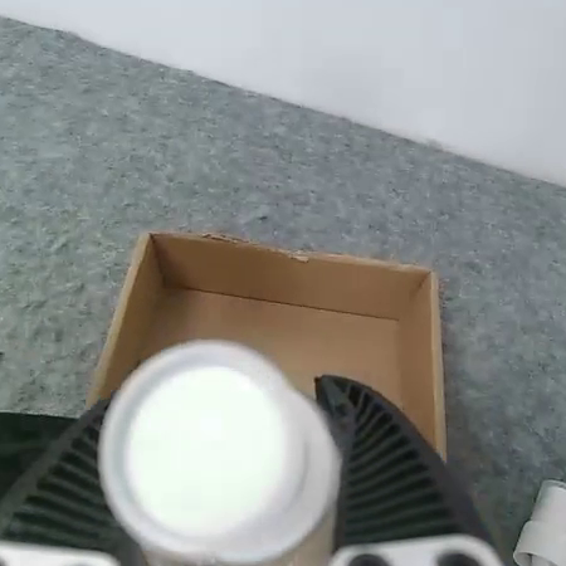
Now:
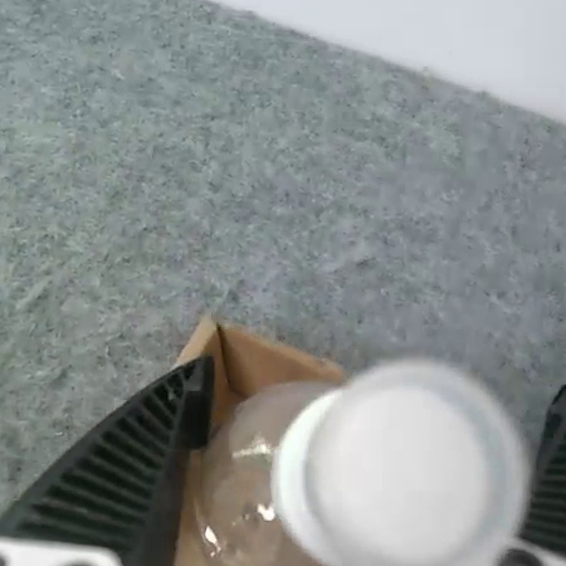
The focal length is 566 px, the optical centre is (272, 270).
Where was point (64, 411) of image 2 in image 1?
[85, 305]
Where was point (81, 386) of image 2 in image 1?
[94, 291]
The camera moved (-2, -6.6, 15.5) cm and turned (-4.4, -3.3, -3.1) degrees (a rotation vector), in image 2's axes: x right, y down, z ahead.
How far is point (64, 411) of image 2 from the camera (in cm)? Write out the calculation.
Match in image 1: (85, 305)
Lens distortion: small
With the camera's turn undone = (85, 305) rotated by (4.4, 3.3, 3.1) degrees = (120, 252)
Parallax in y = 252 - 411 = -159 px
Pixels from centre = 252 - 270 = -18 px
Depth = (focal length × move down - pixels from centre × move ahead) / parallax = (566 × (-6.6) - (-18) × 15.5) / (-159) = (-3735.6 - (-279)) / (-159) = -3456.6 / (-159) = 21.7 cm
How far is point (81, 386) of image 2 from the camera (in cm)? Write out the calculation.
Match in image 1: (94, 291)
Lens distortion: small
With the camera's turn undone = (94, 291) rotated by (4.4, 3.3, 3.1) degrees = (129, 239)
Parallax in y = 239 - 386 = -147 px
Pixels from centre = 239 - 270 = -31 px
Depth = (focal length × move down - pixels from centre × move ahead) / parallax = (566 × (-6.6) - (-31) × 15.5) / (-147) = (-3735.6 - (-480.5)) / (-147) = -3255.1 / (-147) = 22.1 cm
